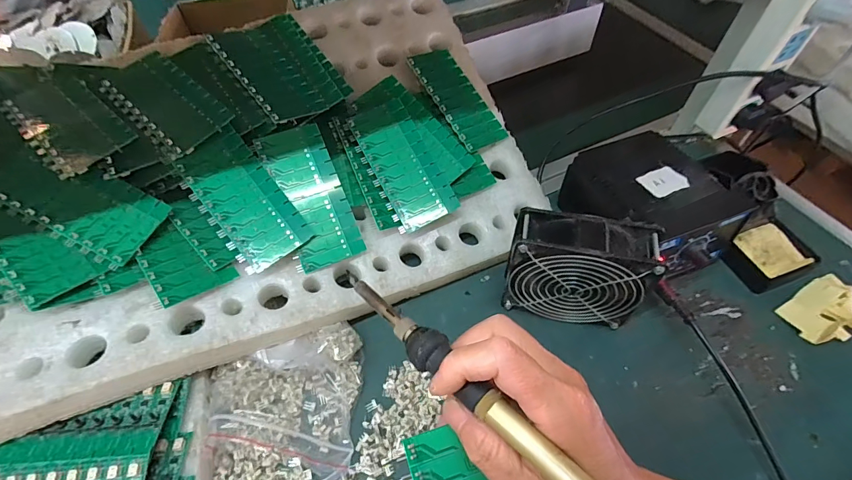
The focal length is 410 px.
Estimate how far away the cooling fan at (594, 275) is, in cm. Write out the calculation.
Edge pixels: (509, 252), (664, 273)
Actual size ≈ 14.4 cm
Size in pixels = √((664 − 509)² + (273 − 252)²) = 156 px
Depth = focal length × actual size ÷ size in pixels = 410 × 14.4 ÷ 156 = 37.8 cm
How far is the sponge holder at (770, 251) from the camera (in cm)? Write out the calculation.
Edge pixels: (744, 231), (790, 280)
Actual size ≈ 7.2 cm
Size in pixels = √((790 − 744)² + (280 − 231)²) = 67 px
Depth = focal length × actual size ÷ size in pixels = 410 × 7.2 ÷ 67 = 44.1 cm
